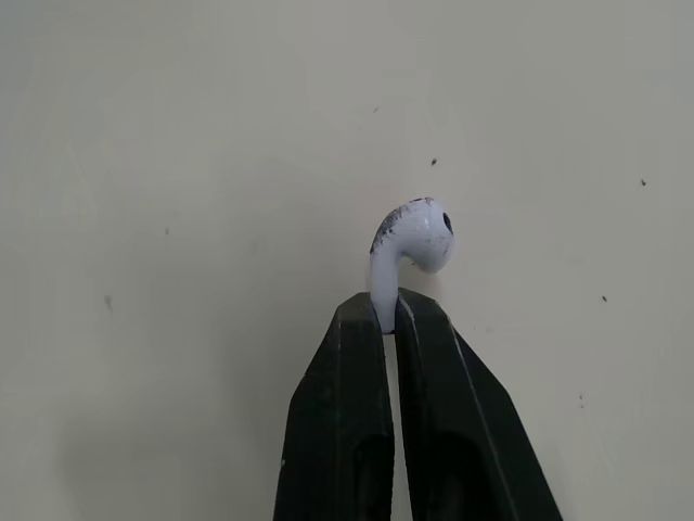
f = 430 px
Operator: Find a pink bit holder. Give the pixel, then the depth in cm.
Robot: I can't spot any pink bit holder.
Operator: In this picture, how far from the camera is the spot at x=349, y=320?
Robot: It's 7.9 cm away.
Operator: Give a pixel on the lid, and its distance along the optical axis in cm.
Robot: I can't spot any lid.
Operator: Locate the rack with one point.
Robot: No rack in view, so I can't say.
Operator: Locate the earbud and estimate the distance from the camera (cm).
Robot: x=418, y=232, 8.5 cm
